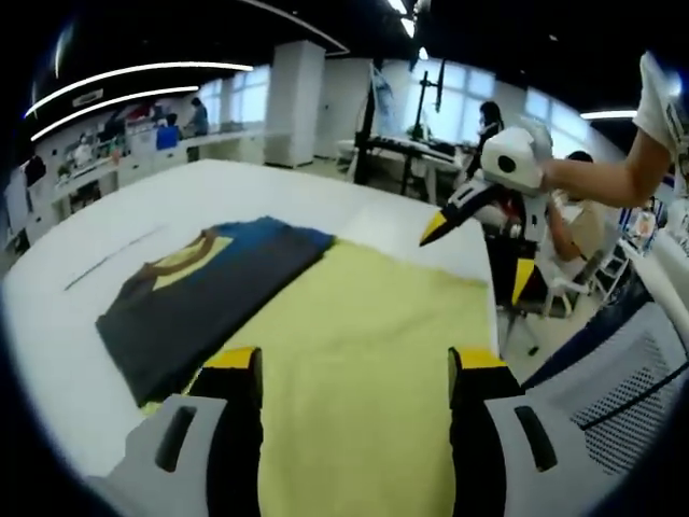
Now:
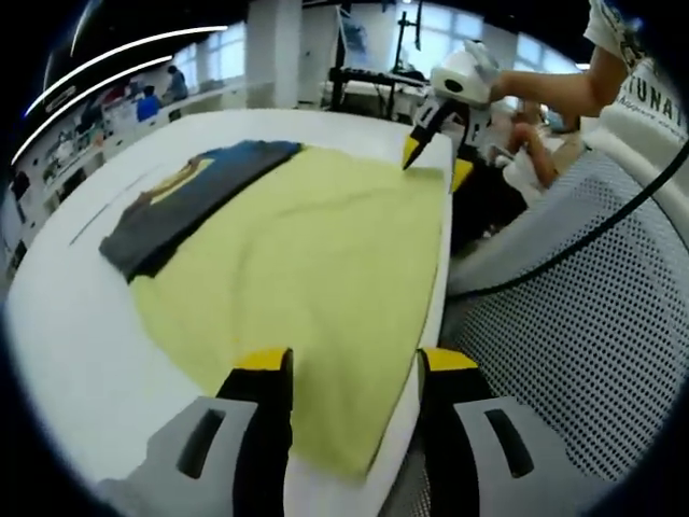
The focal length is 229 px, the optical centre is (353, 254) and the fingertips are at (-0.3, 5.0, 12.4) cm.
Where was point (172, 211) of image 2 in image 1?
[183, 315]
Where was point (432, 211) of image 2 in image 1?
[478, 335]
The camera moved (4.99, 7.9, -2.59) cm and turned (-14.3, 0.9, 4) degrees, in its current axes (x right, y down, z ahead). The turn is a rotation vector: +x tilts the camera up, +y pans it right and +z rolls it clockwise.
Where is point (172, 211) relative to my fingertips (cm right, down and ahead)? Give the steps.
In image 1: (183, 315)
Lens distortion: too large to triangulate
Estimated depth ~ 21.3 cm
Right of the camera ~ -22.3 cm
Down from the camera ~ -5.2 cm
From the fingertips = (right, down, depth) - fingertips = (-22.3, -5.2, 21.3) - (-0.3, 5.0, 12.4) = (-22.0, -10.2, 8.9) cm
Would closing now pinch that exact spot? no
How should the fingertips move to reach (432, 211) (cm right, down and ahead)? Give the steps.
In image 1: (478, 335)
Lens distortion: too large to triangulate
Estimated depth ~ 25.4 cm
Right of the camera ~ 9.2 cm
Down from the camera ~ -5.0 cm
From the fingertips = (right, down, depth) - fingertips = (9.2, -5.0, 25.4) - (-0.3, 5.0, 12.4) = (9.5, -10.0, 13.0) cm
Would closing now pinch that exact spot? no
